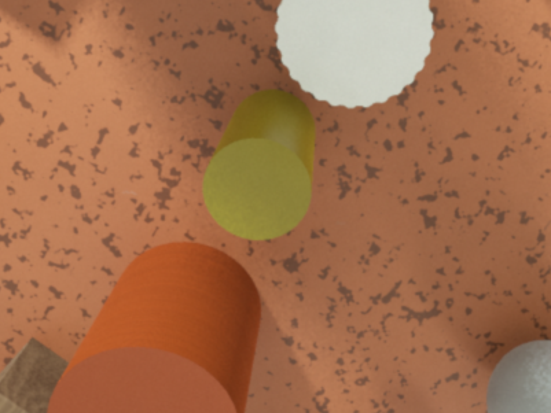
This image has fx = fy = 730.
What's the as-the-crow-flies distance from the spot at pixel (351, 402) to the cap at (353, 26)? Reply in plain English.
Straight-line distance, the spot at pixel (351, 402) to the cap at (353, 26): 13.7 cm.
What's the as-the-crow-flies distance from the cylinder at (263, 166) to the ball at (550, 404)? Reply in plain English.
Straight-line distance, the cylinder at (263, 166) to the ball at (550, 404): 11.6 cm.
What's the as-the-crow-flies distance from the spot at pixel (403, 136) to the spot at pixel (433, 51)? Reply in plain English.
Straight-line distance, the spot at pixel (403, 136) to the spot at pixel (433, 51): 2.8 cm.
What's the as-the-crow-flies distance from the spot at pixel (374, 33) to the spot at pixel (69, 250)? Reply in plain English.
Straight-line distance, the spot at pixel (374, 33) to the spot at pixel (69, 250): 12.4 cm.
